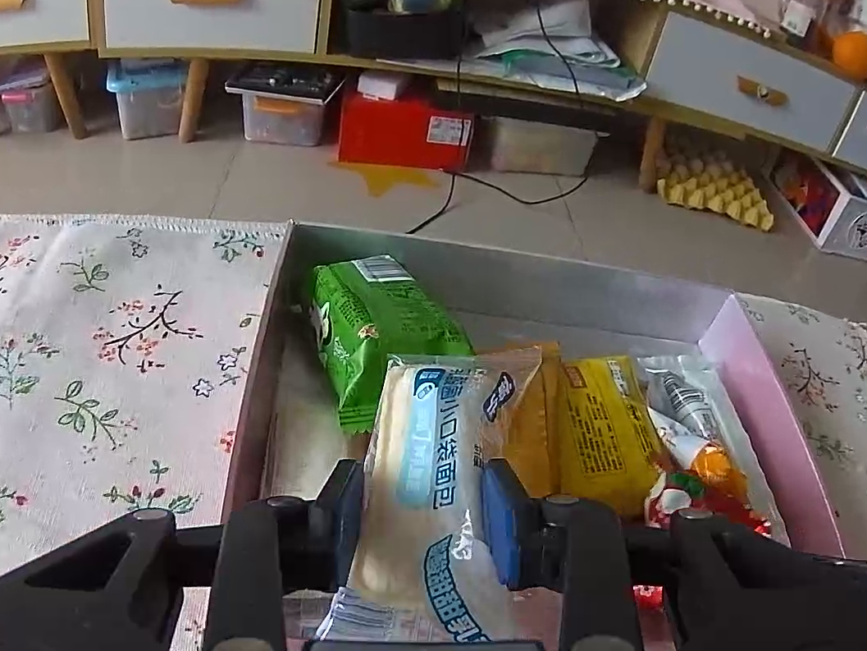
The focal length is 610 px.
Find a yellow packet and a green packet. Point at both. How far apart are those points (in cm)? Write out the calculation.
Yellow packet: pixel (615, 457), depth ~ 23.0 cm
Green packet: pixel (369, 309), depth ~ 23.2 cm
Gap across the image ~ 11.3 cm
Depth gap = 23.2 - 23.0 = 0.2 cm
Distance = sqrt(gap across the image**2 + depth gap**2) = sqrt(11.3**2 + 0.2**2) = 11.3 cm
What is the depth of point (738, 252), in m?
1.08
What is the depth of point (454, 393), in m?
0.16
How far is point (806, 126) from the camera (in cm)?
99.6
